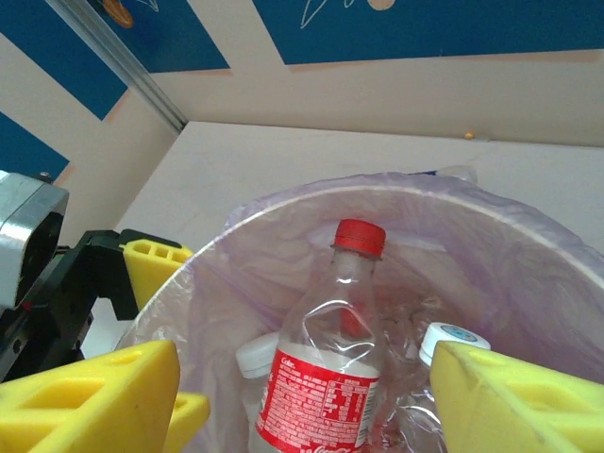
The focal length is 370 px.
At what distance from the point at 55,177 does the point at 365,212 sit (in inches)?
29.32

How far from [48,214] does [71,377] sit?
115mm

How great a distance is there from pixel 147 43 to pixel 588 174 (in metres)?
0.761

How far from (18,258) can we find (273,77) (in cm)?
57.0

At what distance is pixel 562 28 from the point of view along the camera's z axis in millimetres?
380

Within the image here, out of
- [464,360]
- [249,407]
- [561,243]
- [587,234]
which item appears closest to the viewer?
[464,360]

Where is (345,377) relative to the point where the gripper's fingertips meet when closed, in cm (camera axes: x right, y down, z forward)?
(2.2, 4.4, 9.5)

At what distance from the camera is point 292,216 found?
0.729 ft

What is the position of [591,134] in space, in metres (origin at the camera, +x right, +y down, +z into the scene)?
(0.373, -0.118, 0.470)

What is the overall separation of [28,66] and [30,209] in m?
0.693

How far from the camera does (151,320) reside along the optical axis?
23.1 cm

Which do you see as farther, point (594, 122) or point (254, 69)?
point (254, 69)

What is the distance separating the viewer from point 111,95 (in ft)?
2.584

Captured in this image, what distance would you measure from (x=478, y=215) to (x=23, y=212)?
0.191m

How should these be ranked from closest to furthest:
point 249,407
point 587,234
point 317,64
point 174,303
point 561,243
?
point 561,243
point 174,303
point 249,407
point 587,234
point 317,64

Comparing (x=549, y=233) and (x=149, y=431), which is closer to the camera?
(x=149, y=431)

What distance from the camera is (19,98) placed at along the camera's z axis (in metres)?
0.657

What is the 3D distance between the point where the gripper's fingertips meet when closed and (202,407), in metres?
0.100

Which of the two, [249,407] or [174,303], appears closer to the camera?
[174,303]

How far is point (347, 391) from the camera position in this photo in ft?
0.618

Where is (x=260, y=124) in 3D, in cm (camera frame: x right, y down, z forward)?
(-8.3, -21.7, 78.7)

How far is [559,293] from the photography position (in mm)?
149

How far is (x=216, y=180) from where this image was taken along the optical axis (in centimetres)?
73.2

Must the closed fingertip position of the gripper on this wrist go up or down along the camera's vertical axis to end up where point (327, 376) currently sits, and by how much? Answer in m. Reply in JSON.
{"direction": "down", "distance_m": 0.043}

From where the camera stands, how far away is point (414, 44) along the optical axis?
470 mm

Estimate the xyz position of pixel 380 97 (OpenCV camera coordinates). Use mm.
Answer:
(126, -201, 577)

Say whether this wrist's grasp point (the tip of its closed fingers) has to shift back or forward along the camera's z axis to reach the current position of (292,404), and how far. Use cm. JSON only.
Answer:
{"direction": "forward", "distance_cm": 9.6}
